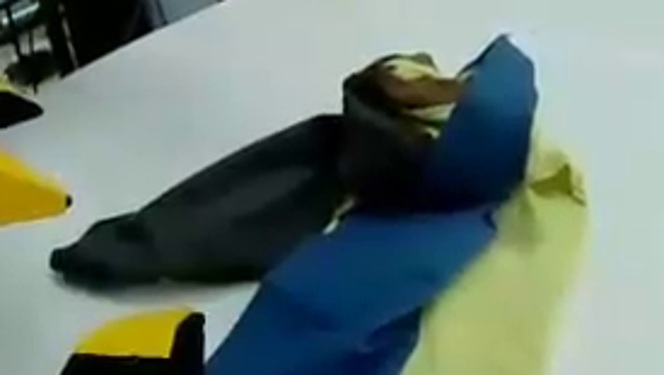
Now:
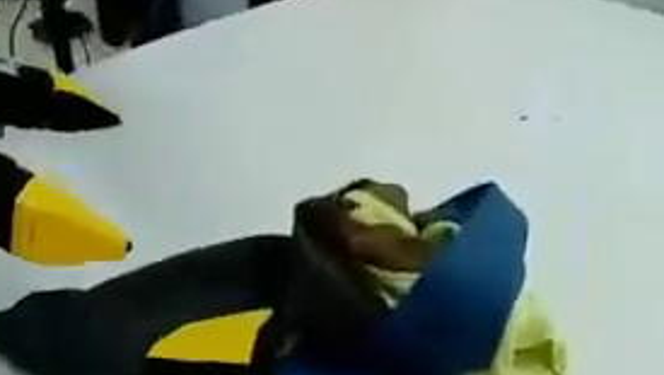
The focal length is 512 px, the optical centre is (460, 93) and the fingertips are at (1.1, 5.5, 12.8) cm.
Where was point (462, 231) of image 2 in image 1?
[482, 72]
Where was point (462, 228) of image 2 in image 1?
[482, 71]
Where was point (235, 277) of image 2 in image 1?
[292, 159]
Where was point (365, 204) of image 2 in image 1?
[402, 65]
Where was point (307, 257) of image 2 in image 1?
[359, 116]
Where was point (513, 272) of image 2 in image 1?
[528, 94]
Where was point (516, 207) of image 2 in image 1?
[523, 54]
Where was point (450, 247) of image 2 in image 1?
[474, 85]
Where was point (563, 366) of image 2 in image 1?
[581, 191]
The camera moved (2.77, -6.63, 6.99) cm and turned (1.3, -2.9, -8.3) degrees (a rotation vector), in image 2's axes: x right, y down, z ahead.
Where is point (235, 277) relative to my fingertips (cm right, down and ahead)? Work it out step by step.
Same point in image 1: (292, 159)
Lens distortion: too large to triangulate
Depth by eye ≈ 24.2 cm
Right of the camera ≈ -12.0 cm
Down from the camera ≈ 9.8 cm
Offset = (right, down, depth) - fingertips = (-12.0, 9.8, 24.2) - (1.1, 5.5, 12.8) = (-13.1, 4.3, 11.4) cm
Between the fingers? no
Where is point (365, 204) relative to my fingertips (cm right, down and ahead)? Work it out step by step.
Same point in image 1: (402, 65)
Lens distortion: small
Corrected for the turn = (402, 65) rotated by (-1.3, 2.9, 8.3) degrees = (432, 71)
Shift in y = 71 - 204 = -133 px
Pixels from centre = 71 - 93 = -22 px
Depth = (focal length · move down - pixels from centre · move ahead) / shift = (512 · (-6.63) - (-22) · 6.99) / (-133) = (-3394.56 - (-153.78)) / (-133) = -3240.78 / (-133) = 24.4 cm
Right of the camera ≈ -4.6 cm
Down from the camera ≈ 5.5 cm
Offset = (right, down, depth) - fingertips = (-4.6, 5.5, 24.4) - (1.1, 5.5, 12.8) = (-5.7, 0.0, 11.6) cm
Between the fingers? no
